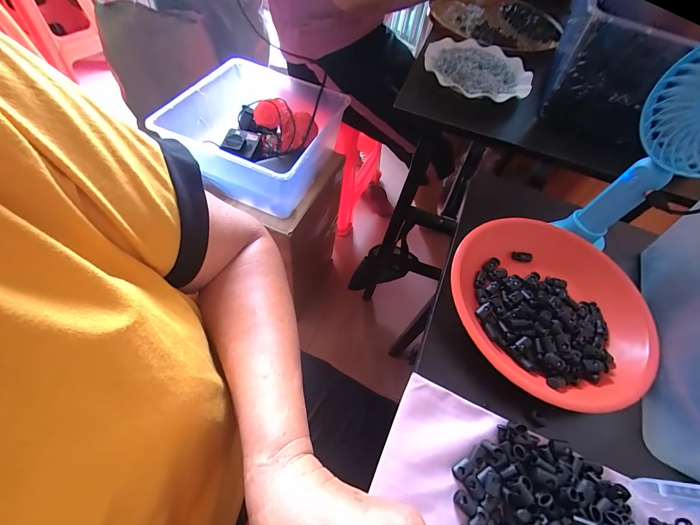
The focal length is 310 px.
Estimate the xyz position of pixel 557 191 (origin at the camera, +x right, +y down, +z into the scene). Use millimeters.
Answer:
(442, -151, 668)

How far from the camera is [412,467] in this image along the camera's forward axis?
237mm

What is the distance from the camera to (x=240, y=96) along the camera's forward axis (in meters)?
0.768

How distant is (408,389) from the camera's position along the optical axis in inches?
10.49

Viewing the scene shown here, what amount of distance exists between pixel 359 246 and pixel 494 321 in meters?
1.077

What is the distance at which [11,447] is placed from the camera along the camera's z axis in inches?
5.07

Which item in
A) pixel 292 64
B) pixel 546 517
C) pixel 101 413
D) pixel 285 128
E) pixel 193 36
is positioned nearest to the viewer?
pixel 101 413

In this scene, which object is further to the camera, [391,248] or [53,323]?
[391,248]

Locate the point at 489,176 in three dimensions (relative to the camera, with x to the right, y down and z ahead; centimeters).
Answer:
(29.3, -18.0, 65.7)

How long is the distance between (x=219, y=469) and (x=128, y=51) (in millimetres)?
1367

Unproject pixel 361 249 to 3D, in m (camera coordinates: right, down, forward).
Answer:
(0.051, -0.057, 1.369)

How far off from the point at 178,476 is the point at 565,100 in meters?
0.649

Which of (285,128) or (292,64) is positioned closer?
(285,128)

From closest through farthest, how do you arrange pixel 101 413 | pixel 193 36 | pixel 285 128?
pixel 101 413
pixel 285 128
pixel 193 36

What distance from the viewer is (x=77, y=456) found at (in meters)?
0.143

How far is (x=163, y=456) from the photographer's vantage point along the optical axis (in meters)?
0.182

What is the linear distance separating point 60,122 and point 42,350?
11.4 cm

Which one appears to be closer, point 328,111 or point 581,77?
point 581,77

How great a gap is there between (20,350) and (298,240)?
759 mm

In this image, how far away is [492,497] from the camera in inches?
9.02

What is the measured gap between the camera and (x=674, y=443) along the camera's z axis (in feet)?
0.842

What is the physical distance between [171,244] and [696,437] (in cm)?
43.4

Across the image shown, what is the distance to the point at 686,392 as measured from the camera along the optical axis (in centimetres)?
27.4
